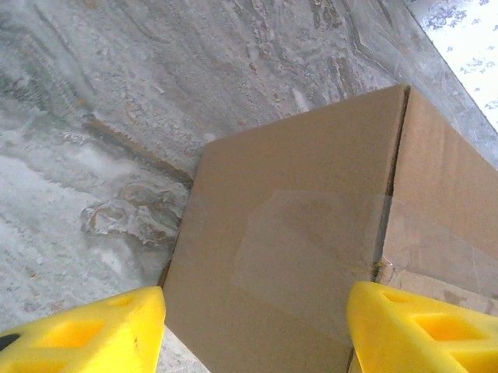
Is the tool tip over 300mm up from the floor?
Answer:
Nope
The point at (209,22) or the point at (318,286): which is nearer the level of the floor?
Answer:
The point at (209,22)
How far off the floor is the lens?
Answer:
222mm
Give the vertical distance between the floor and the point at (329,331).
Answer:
153mm
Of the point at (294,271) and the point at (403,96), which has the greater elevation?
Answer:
The point at (403,96)
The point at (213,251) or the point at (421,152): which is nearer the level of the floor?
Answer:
The point at (213,251)
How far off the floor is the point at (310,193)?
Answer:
131mm
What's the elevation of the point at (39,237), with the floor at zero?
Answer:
0mm
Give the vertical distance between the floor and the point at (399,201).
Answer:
167mm
